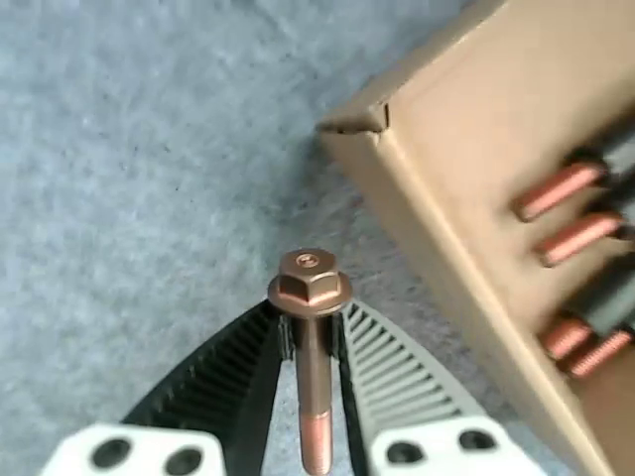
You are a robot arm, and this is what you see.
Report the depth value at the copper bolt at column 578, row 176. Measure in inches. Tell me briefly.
The camera sees the copper bolt at column 578, row 176 at a depth of 6 in.
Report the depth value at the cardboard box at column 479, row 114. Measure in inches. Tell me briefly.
The camera sees the cardboard box at column 479, row 114 at a depth of 6 in.
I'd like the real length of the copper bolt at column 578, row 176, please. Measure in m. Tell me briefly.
The physical length of the copper bolt at column 578, row 176 comes to roughly 0.03 m.
